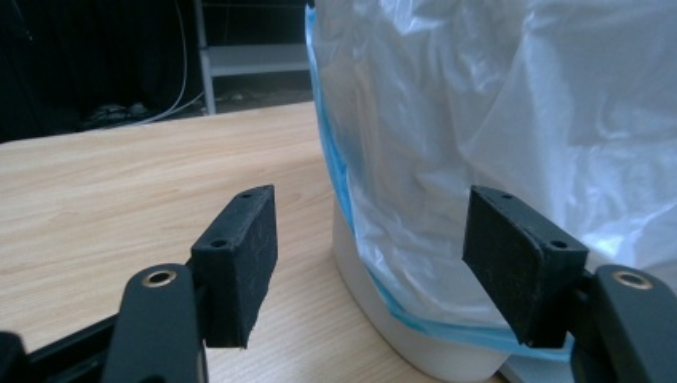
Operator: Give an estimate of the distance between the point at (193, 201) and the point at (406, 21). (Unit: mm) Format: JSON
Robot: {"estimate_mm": 299}
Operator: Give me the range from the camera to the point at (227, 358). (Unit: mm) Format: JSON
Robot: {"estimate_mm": 232}
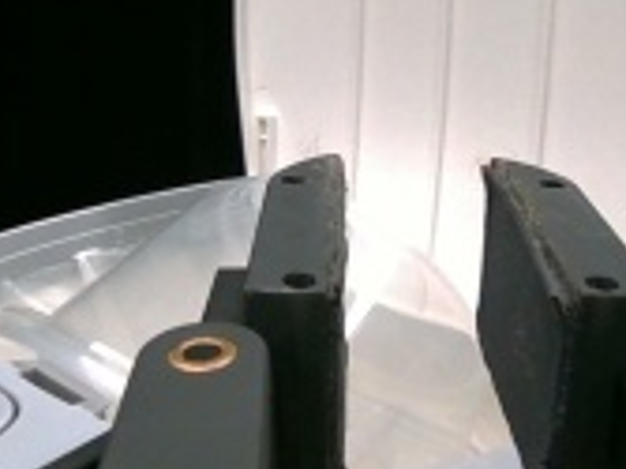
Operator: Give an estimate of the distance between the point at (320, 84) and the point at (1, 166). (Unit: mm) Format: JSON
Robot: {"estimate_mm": 932}
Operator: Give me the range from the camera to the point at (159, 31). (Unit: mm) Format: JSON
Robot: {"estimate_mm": 1256}
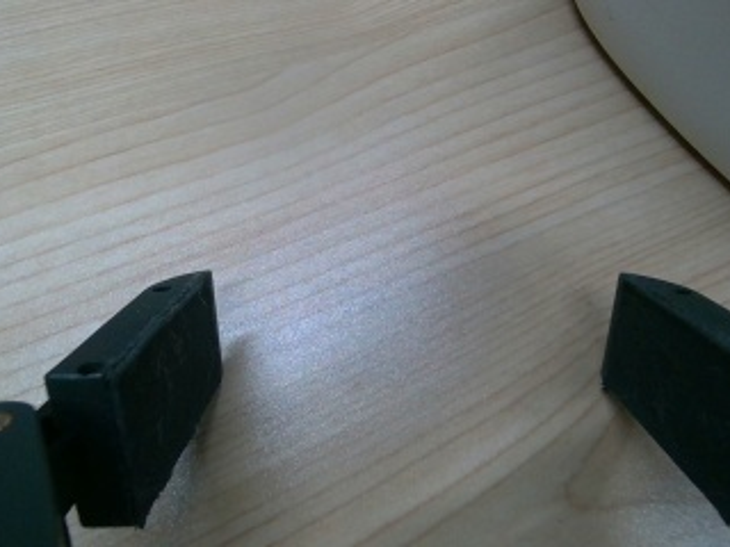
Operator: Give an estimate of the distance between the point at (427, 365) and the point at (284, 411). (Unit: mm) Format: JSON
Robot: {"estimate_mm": 30}
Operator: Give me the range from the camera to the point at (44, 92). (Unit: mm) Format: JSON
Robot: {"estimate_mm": 139}
